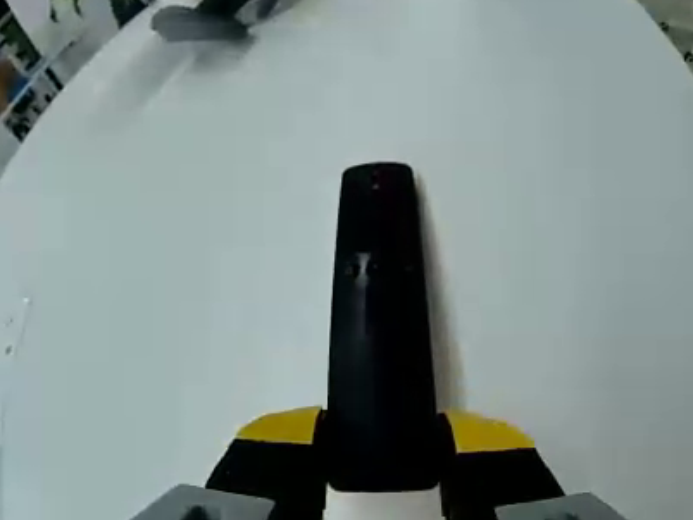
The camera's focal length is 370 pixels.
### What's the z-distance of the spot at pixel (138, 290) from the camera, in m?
Roughly 0.216 meters from the viewpoint.

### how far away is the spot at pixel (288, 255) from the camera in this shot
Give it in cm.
Looks like 19.3 centimeters.

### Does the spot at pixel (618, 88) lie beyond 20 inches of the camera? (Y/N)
N.

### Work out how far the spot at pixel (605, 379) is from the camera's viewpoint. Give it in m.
Depth: 0.118 meters.

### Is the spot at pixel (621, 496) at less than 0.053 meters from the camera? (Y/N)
N.

